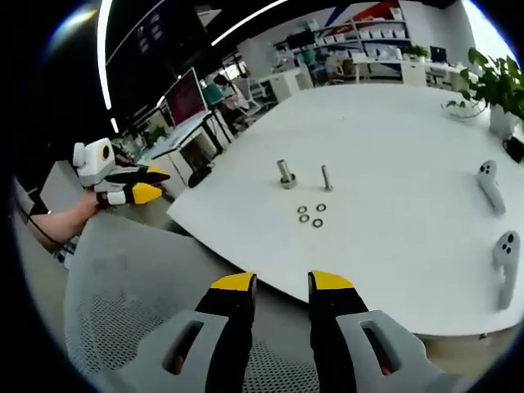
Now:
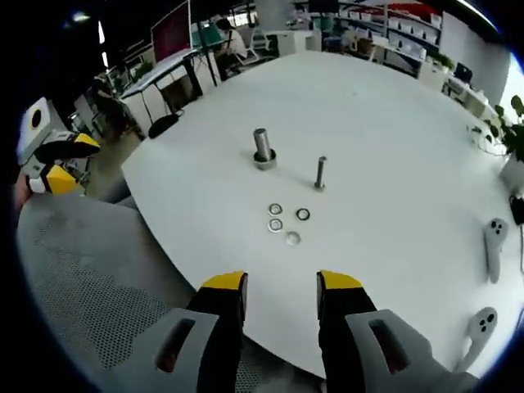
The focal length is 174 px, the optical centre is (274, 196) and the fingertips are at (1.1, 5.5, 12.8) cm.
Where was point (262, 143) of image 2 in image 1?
[284, 169]
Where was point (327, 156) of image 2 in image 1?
[327, 164]
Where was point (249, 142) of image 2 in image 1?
[274, 172]
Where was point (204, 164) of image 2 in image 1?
[243, 194]
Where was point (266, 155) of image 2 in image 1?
[288, 178]
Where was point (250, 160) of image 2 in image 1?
[278, 184]
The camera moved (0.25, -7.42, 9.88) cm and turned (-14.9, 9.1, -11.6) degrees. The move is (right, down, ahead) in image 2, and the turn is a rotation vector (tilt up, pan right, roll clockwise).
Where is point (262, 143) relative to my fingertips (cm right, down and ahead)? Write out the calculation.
Same point in image 1: (284, 169)
Lens distortion: small
Without the rotation = (284, 169) rotated by (14.9, -9.1, 11.6) degrees = (267, 120)
Parallax in y = 120 - 143 = -23 px
Pixels from centre = 120 - 196 = -76 px
Depth = (focal length * move down - pixels from centre * move ahead) / parallax = (174 * (-7.42) - (-76) * 9.88) / (-23) = (-1291.08 - (-750.88)) / (-23) = -540.2 / (-23) = 23.5 cm
Right of the camera ≈ -1.8 cm
Down from the camera ≈ -7.4 cm
Offset = (right, down, depth) - fingertips = (-1.8, -7.4, 23.5) - (1.1, 5.5, 12.8) = (-2.9, -12.9, 10.7) cm
Between the fingers? no
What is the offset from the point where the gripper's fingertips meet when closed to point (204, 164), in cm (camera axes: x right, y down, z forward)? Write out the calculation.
Same point in image 1: (243, 194)
Lens distortion: too large to triangulate
Depth ≈ 30.3 cm
Right of the camera ≈ -13.3 cm
Down from the camera ≈ -6.1 cm
Offset = (right, down, depth) - fingertips = (-13.3, -6.1, 30.3) - (1.1, 5.5, 12.8) = (-14.4, -11.6, 17.5) cm
Between the fingers? no
